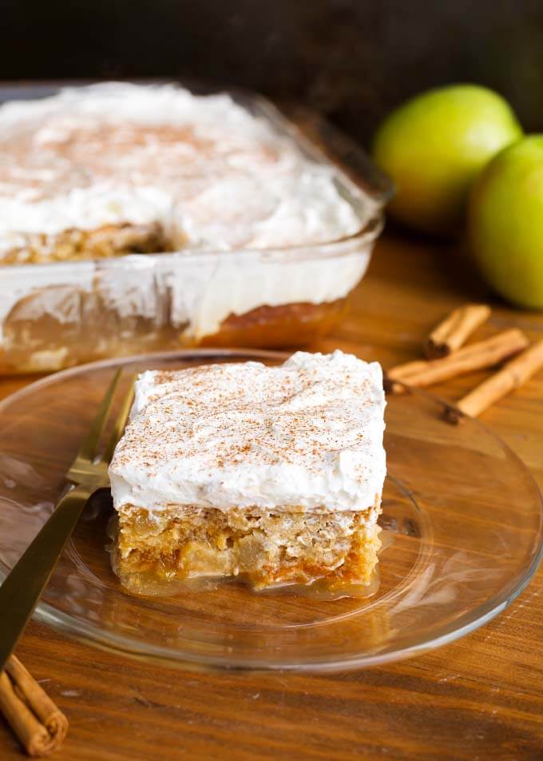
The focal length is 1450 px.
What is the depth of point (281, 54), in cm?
74.3
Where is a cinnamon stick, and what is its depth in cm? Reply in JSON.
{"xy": [458, 361], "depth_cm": 56.4}
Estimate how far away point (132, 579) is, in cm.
42.3
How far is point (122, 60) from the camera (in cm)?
74.5
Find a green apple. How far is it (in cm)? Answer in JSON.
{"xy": [441, 152], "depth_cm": 66.4}
